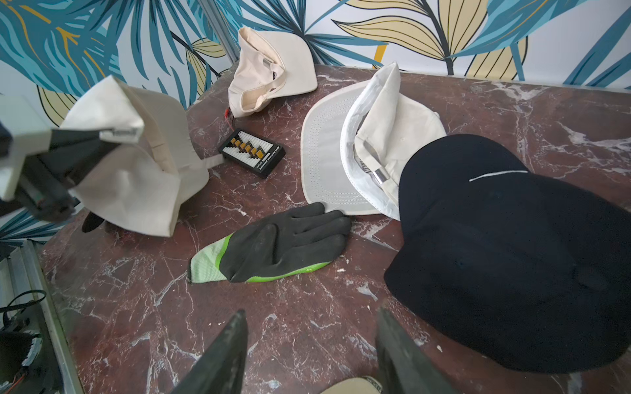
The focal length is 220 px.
### What is the lateral distance, with direction, from the gripper tips to the connector board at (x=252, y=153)?
left by 11.8 centimeters

### Compute the distance from the fingertips to the black cap at (x=495, y=239).
about 15.3 centimeters

### gripper pushed 20 centimeters where it points... still short of the connector board? Answer yes or no.
yes

### What is the remaining forward travel for the fingers to reach the lifted cream cap at (x=137, y=177)?
about 23.6 centimeters

### How far laterally do the gripper fingers have to travel to be aligned with the lifted cream cap at (x=137, y=177)?
left by 25.6 centimeters

